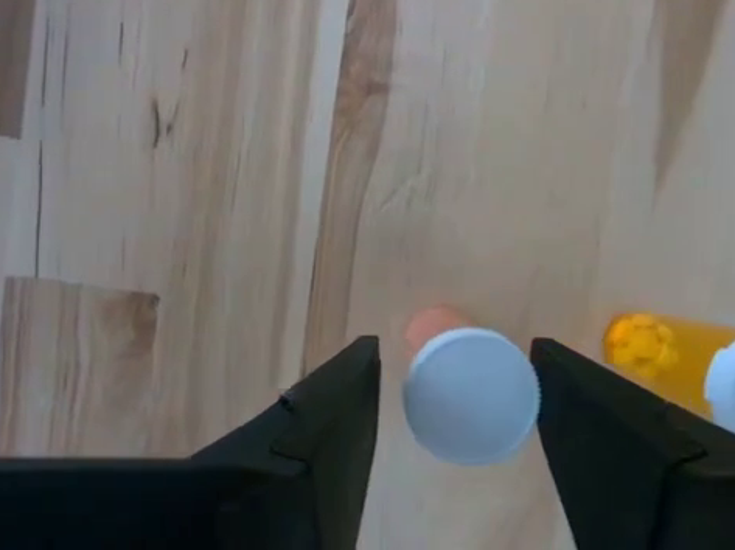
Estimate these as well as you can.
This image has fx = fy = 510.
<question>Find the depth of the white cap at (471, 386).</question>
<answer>3.5in</answer>
